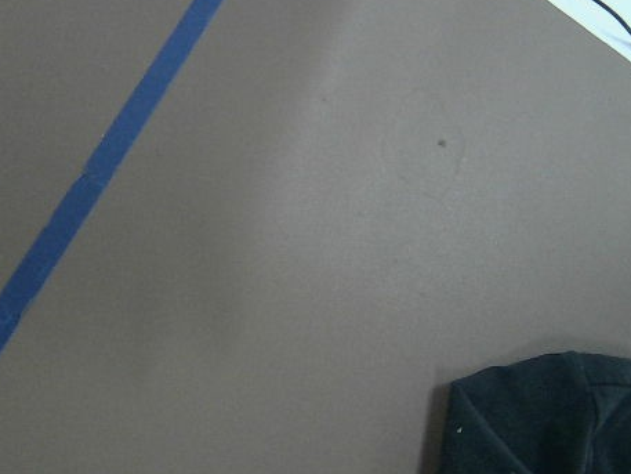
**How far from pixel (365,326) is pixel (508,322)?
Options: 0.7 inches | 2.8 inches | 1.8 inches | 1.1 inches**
2.8 inches

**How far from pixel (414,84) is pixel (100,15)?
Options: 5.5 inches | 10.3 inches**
5.5 inches

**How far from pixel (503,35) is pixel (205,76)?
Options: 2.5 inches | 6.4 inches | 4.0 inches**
6.4 inches

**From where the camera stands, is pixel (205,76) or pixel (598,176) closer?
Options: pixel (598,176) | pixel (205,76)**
pixel (205,76)

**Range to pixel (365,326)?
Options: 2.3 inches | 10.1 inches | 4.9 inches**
10.1 inches

